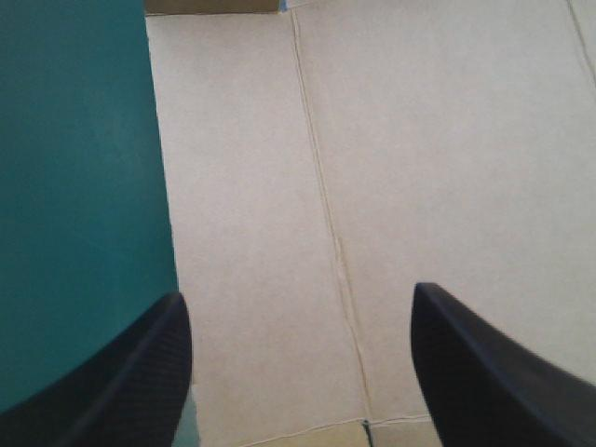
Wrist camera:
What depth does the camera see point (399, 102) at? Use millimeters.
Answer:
313 millimeters
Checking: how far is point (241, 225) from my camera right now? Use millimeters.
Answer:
313 millimeters
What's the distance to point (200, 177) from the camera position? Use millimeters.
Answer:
324 millimeters
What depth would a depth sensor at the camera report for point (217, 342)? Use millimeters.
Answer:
302 millimeters
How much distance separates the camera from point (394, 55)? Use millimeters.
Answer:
321 millimeters
